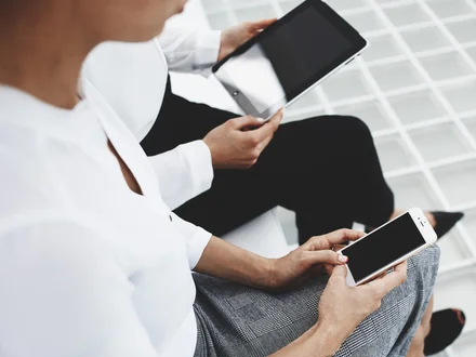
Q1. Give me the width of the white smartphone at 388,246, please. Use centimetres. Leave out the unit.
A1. 5.9

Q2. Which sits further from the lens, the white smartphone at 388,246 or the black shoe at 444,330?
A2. black shoe

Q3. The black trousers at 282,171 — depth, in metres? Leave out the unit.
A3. 1.242

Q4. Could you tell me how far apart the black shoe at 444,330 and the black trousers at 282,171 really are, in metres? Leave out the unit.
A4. 0.433

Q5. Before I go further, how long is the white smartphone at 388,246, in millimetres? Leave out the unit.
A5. 136

